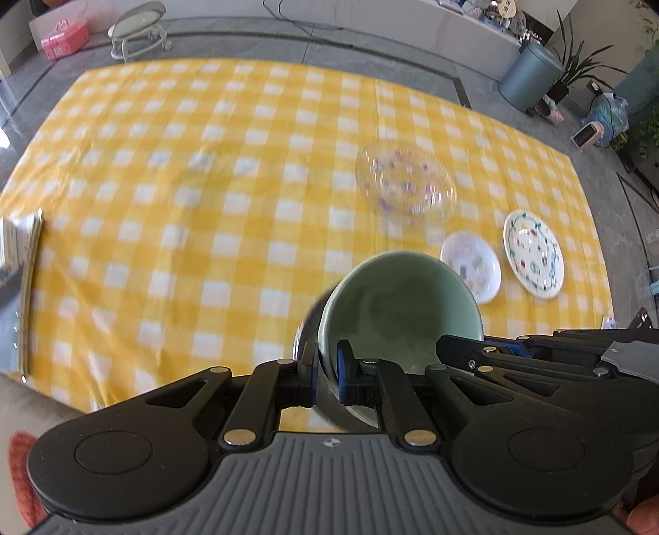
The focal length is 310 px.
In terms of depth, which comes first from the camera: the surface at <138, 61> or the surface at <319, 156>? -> the surface at <319, 156>
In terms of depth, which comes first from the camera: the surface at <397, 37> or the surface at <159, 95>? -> the surface at <159, 95>
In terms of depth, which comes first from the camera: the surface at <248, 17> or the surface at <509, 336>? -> the surface at <509, 336>
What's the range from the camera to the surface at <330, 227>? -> 355 millimetres
